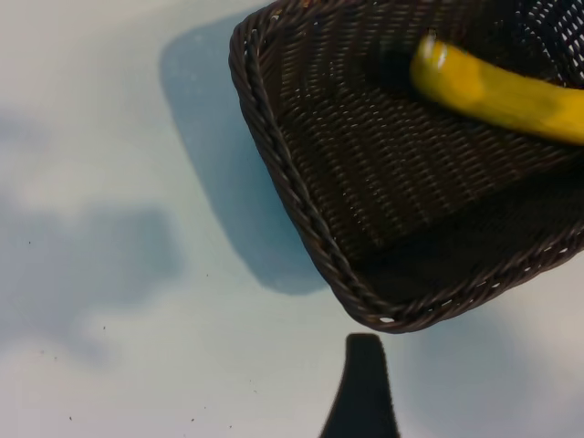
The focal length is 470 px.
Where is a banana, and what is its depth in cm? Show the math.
Pixel: (497, 91)
Endpoints: (490, 123), (509, 72)
Apparent span = sqrt((509 - 490)^2 + (123 - 72)^2) = 54 px
Physical span ≈ 4.1 cm
Depth = focal length * physical span / apparent span = 470 * 4.1 / 54 = 35.7 cm
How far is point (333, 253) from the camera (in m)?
0.255
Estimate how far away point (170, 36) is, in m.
0.372
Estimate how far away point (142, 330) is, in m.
0.312
